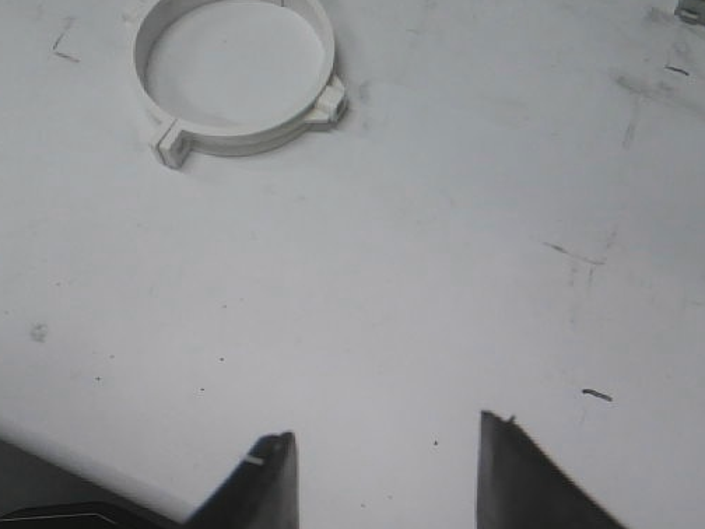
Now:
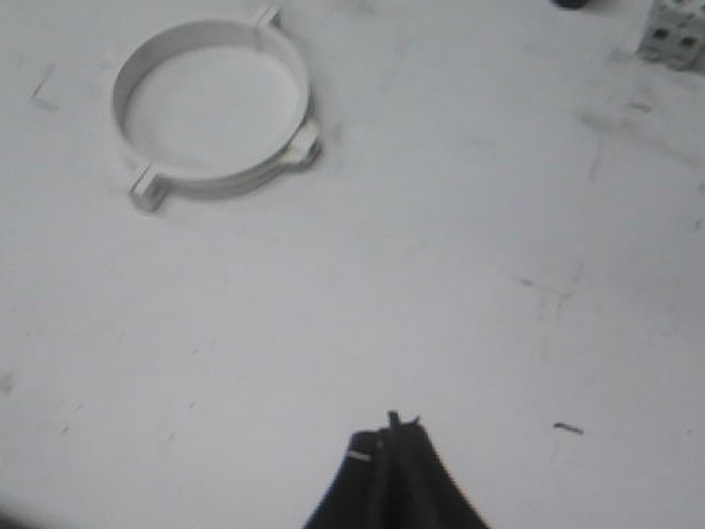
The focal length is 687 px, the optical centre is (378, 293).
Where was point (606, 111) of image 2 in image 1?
[642, 73]
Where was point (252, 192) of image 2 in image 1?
[277, 151]
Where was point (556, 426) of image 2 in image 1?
[584, 391]
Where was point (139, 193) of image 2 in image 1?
[164, 149]
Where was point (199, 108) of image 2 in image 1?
[223, 63]
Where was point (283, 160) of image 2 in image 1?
[309, 118]
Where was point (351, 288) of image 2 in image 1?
[378, 252]
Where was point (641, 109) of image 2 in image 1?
[678, 72]
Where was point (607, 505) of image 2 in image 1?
[634, 475]
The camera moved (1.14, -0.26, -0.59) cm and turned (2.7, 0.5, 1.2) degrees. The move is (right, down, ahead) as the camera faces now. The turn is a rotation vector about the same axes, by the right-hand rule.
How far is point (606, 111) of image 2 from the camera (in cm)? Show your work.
Match in image 1: (642, 73)
Lens distortion: small
Without the rotation = (642, 73) rotated by (-2.7, -0.5, -1.2) degrees = (627, 104)
Parallax in x = 627 - 606 = 21 px
Pixels from centre = 627 - 378 = 249 px
Depth = (focal length * move right - pixels from centre * move ahead) / parallax = (687 * 1.14 - 249 * (-0.59)) / 21 = (783.18 - (-146.91)) / 21 = 930.09 / 21 = 44.3 cm
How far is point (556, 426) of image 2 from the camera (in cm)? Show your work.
Match in image 1: (584, 391)
Lens distortion: small
Without the rotation = (584, 391) rotated by (-2.7, -0.5, -1.2) degrees = (581, 420)
Parallax in x = 581 - 556 = 25 px
Pixels from centre = 581 - 378 = 203 px
Depth = (focal length * move right - pixels from centre * move ahead) / parallax = (687 * 1.14 - 203 * (-0.59)) / 25 = (783.18 - (-119.77)) / 25 = 902.95 / 25 = 36.1 cm
